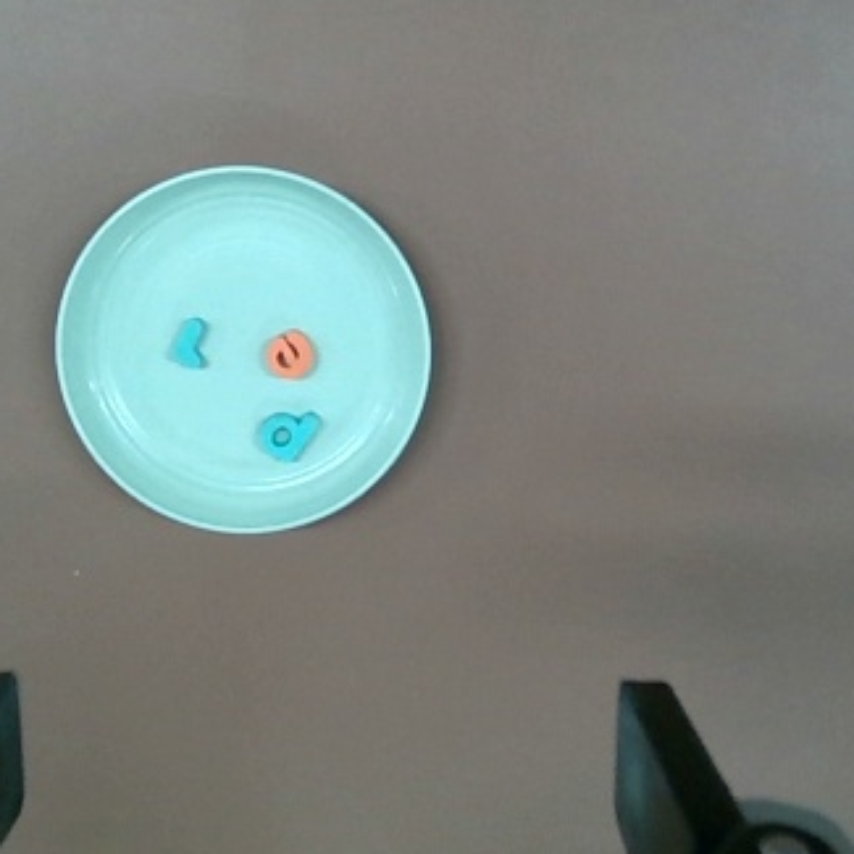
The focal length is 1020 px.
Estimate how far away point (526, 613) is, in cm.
58.9
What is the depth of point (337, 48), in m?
0.54
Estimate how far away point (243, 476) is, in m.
0.57
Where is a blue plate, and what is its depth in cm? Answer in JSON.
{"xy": [193, 405], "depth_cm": 56.4}
